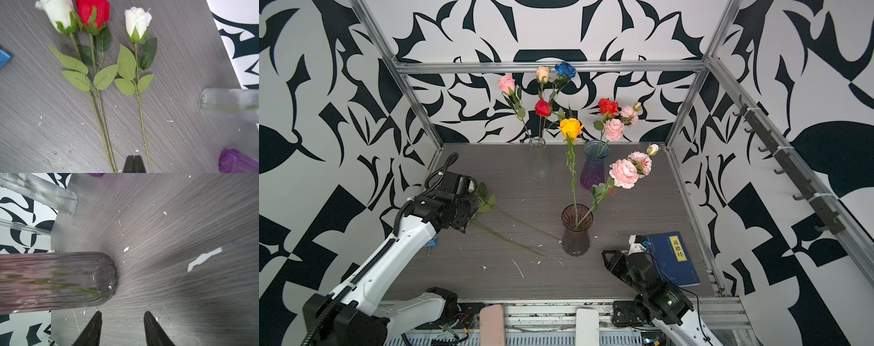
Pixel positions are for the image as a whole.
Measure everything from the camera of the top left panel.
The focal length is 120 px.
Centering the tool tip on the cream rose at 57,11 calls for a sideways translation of 113 millimetres to the left.
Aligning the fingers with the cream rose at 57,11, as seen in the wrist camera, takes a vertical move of 117 millimetres up.
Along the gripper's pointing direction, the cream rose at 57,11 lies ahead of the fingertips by 154 millimetres.
